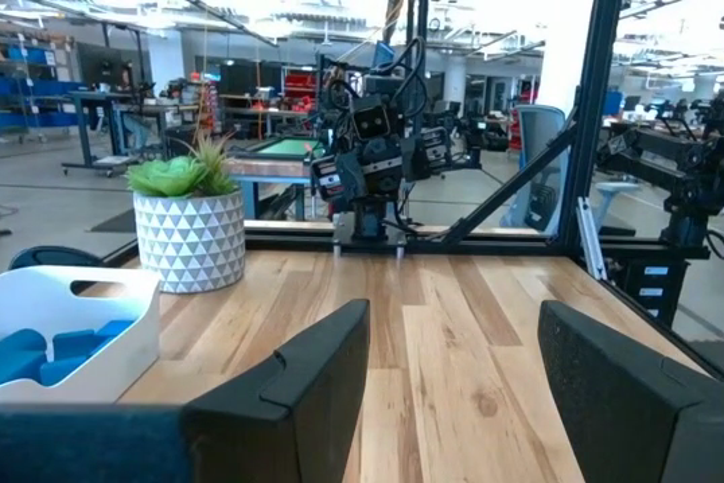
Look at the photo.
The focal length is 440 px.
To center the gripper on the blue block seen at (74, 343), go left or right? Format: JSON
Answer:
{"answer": "left"}
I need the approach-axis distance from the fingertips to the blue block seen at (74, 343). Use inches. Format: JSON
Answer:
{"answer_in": 9.3}
